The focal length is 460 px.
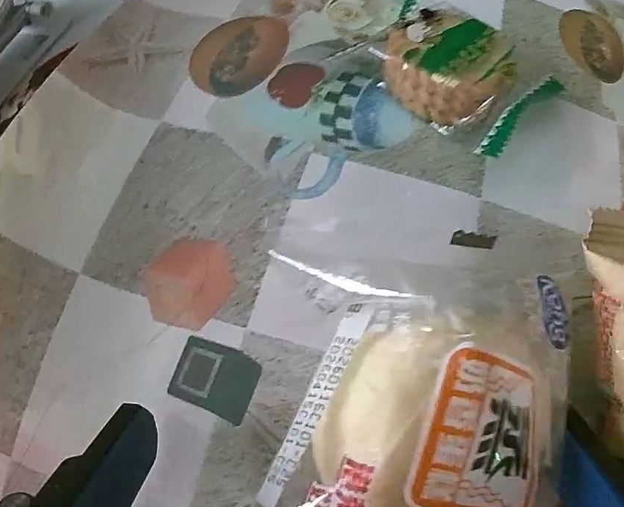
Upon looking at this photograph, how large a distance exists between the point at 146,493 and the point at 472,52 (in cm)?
18.8

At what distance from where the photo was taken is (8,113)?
177mm

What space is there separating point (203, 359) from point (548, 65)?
190mm

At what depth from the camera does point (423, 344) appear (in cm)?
7.8

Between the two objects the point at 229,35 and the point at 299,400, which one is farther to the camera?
the point at 229,35

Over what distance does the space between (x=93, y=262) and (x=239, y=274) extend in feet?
0.170

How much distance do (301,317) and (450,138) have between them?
0.088 metres

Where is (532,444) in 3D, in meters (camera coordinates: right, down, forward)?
(0.042, 0.036, 0.074)

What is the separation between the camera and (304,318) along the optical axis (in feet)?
0.442

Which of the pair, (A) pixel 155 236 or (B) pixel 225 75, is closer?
(A) pixel 155 236

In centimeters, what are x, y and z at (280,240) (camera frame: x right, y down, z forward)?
(-1.0, -0.4, 14.6)

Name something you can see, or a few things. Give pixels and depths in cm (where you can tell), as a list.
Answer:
- wafer snack (450, 74): 14.9 cm
- clear wrapper (420, 428)
- checked tablecloth (228, 184): 15.5 cm

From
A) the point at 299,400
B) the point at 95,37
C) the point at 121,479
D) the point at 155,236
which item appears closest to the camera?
the point at 121,479

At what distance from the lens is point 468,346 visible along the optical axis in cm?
7.4

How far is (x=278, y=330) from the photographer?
13.3 centimetres

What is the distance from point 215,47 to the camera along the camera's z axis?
7.25 inches

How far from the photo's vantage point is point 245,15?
193mm

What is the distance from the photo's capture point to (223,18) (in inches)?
7.57
